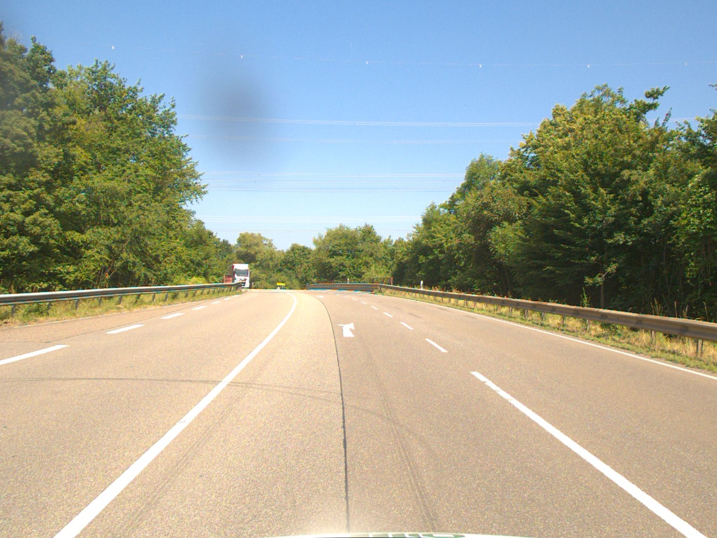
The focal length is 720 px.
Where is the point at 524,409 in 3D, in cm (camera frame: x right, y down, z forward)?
(190, 152, 822)

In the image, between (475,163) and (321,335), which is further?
(475,163)

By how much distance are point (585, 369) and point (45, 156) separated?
32.1 m

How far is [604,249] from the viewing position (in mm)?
32783

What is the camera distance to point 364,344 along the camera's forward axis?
15561mm

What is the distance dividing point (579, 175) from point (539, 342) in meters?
15.0

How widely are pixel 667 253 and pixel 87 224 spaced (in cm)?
3531

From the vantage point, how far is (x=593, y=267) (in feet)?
114

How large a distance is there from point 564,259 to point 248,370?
2285 centimetres

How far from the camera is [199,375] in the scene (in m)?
10.6

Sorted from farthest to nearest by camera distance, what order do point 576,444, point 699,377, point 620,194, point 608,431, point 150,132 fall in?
1. point 150,132
2. point 620,194
3. point 699,377
4. point 608,431
5. point 576,444

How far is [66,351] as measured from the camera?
13462mm

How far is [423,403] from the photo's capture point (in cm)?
842

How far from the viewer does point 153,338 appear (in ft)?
53.0

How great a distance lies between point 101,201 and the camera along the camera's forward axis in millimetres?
42938

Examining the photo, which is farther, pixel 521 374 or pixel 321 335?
pixel 321 335

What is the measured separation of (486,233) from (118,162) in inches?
928

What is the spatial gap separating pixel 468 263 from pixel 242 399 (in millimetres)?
43629

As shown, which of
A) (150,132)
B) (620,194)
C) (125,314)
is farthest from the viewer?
(150,132)

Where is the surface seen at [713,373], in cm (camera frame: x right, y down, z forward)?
(563, 158, 1141)

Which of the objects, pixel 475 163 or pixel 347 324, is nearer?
pixel 347 324

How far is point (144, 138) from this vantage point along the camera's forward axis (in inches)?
2257

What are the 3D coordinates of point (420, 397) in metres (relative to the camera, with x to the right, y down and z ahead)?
(0.75, 1.50, 8.85)
